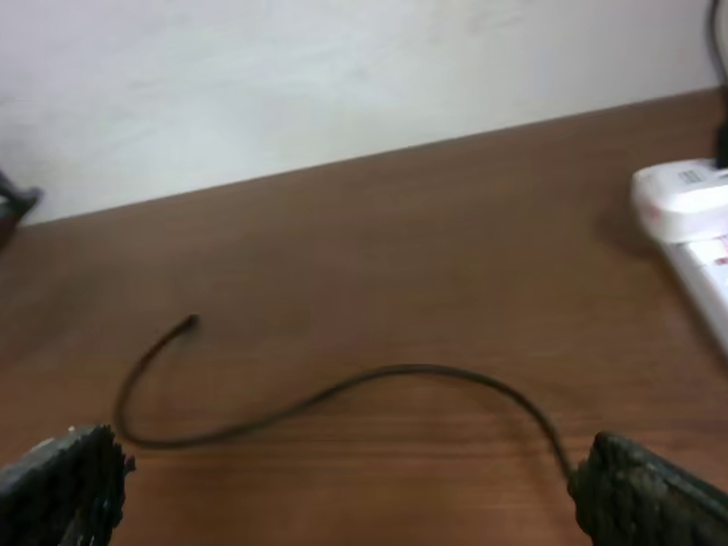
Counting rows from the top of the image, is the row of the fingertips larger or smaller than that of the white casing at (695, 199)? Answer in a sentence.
The row number is larger for the fingertips.
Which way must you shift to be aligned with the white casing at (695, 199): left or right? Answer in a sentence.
The lateral correction needed for the white casing at (695, 199) is to the right.
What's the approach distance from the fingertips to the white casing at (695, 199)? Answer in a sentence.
Along the gripper's pointing direction, the white casing at (695, 199) lies ahead of the fingertips by 21.9 cm.
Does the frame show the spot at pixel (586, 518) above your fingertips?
No.
